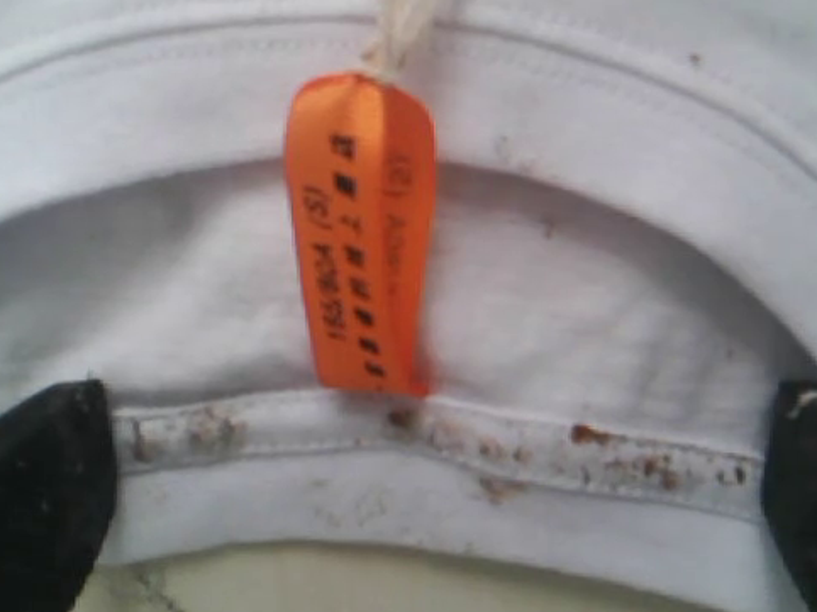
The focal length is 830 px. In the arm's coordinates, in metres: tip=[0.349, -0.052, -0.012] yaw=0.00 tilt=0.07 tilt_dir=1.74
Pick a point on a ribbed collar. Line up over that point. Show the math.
Ribbed collar: at (456, 470)
Where the gripper would land: (447, 441)
Gap right in the image ≈ 0.001 m
Gap up in the image ≈ -0.006 m
Image right, in the arm's axes = (cos(yaw), sin(yaw)) = (cos(0.00), sin(0.00)) = (1.000, 0.000)
Image up, in the arm's axes = (-sin(yaw), cos(yaw)) = (0.000, 1.000)
Move = gap right * image right + gap up * image up = 0.001 * (1.000, 0.000) + (-0.006) * (0.000, 1.000) = (0.001, -0.006) m
Target = tip + move = (0.349, -0.052) + (0.001, -0.006) = (0.350, -0.058) m
Distance to move = sqrt(0.001^2 + (-0.006)^2) = 0.006 m
Lined up to begin with (within 0.02 m)? 0.006 < 0.02, so yes
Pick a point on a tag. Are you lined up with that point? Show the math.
Tag: at (363, 233)
Where the gripper would land: (447, 441)
Gap right in the image ≈ -0.010 m
Gap up in the image ≈ 0.036 m
Image right, in the arm's axes = (cos(yaw), sin(yaw)) = (cos(0.00), sin(0.00)) = (1.000, 0.000)
Image up, in the arm's axes = (-sin(yaw), cos(yaw)) = (0.000, 1.000)
Move = gap right * image right + gap up * image up = -0.010 * (1.000, 0.000) + 0.036 * (0.000, 1.000) = (-0.010, 0.036) m
Target = tip + move = (0.349, -0.052) + (-0.010, 0.036) = (0.339, -0.016) m
Distance to move = sqrt((-0.010)^2 + 0.036^2) = 0.037 m
Lined up (within 0.02 m)? 0.037 >= 0.02, so no
